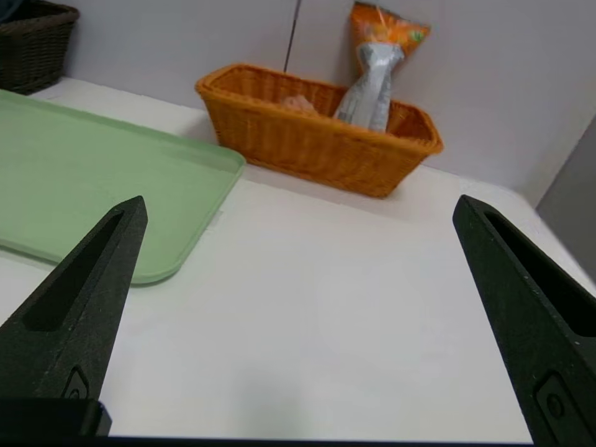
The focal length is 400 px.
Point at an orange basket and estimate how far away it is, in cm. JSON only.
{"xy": [306, 144], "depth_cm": 46.8}
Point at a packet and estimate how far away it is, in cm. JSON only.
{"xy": [388, 36], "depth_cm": 51.7}
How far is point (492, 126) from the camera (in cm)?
58.7
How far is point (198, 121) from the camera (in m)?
0.609
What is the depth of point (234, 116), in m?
0.464
